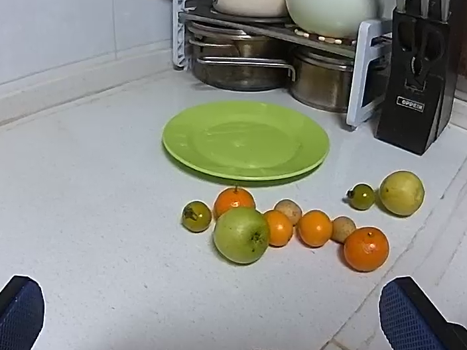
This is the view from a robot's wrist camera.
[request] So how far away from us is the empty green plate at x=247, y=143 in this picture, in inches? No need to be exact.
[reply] 22 inches or so.
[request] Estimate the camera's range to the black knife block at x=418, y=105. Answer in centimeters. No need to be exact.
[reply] I'd say 53 centimeters.
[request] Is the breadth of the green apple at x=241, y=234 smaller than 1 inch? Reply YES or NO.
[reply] NO
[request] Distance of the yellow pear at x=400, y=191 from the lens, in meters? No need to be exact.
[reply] The yellow pear at x=400, y=191 sits about 0.41 meters away.
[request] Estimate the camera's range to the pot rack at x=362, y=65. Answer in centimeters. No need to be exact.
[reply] Looks like 54 centimeters.
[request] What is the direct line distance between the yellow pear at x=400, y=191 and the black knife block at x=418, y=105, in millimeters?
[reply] The distance is about 191 millimeters.
